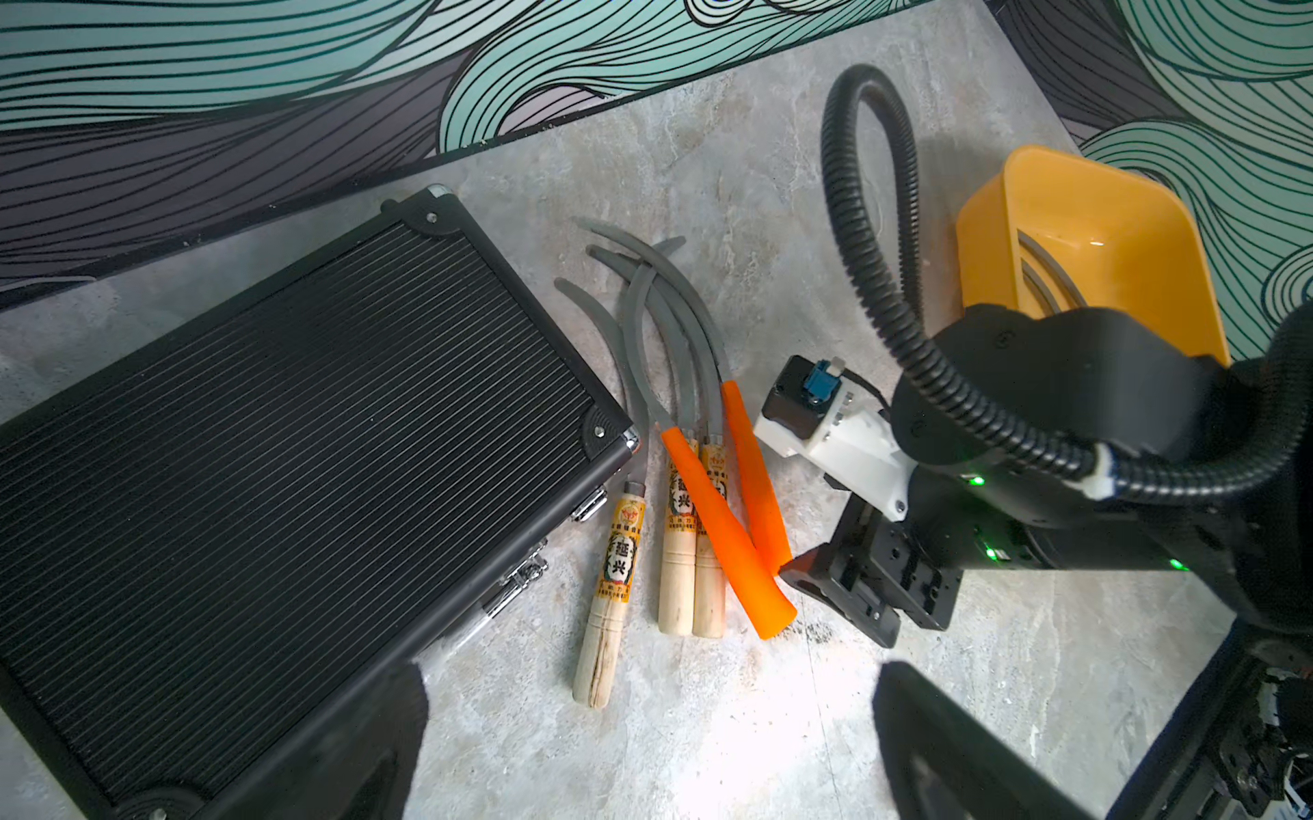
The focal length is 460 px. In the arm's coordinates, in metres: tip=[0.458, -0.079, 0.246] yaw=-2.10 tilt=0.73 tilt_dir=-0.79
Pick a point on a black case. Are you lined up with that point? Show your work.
Black case: at (284, 488)
Spot straight below the gripper: (572, 578)
Error right in the image ≈ -0.153 m
Error up in the image ≈ 0.051 m
Image right, in the arm's axes = (cos(yaw), sin(yaw)) = (cos(-2.10), sin(-2.10)) = (-0.505, -0.863)
Image up, in the arm's axes = (-sin(yaw), cos(yaw)) = (0.863, -0.505)
Move = error right × image right + error up × image up = -0.153 × (-0.505, -0.863) + 0.051 × (0.863, -0.505) = (0.121, 0.106) m
Goal = tip + move = (0.458, -0.079) + (0.121, 0.106) = (0.579, 0.027) m
Distance to move = √(0.121² + 0.106²) = 0.161 m
Lined up (within 0.02 m)? 0.161 ≥ 0.02, so no
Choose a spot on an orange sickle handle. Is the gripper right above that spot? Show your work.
Orange sickle handle: at (768, 607)
Spot straight below the gripper: (572, 578)
Error right in the image ≈ 0.123 m
Error up in the image ≈ -0.016 m
Image right, in the arm's axes = (cos(yaw), sin(yaw)) = (cos(-2.10), sin(-2.10)) = (-0.505, -0.863)
Image up, in the arm's axes = (-sin(yaw), cos(yaw)) = (0.863, -0.505)
Move = error right × image right + error up × image up = 0.123 × (-0.505, -0.863) + (-0.016) × (0.863, -0.505) = (-0.076, -0.098) m
Goal = tip + move = (0.458, -0.079) + (-0.076, -0.098) = (0.382, -0.177) m
Distance to move = √((-0.076)² + (-0.098)²) = 0.124 m
Lined up (within 0.02 m)? 0.124 ≥ 0.02, so no
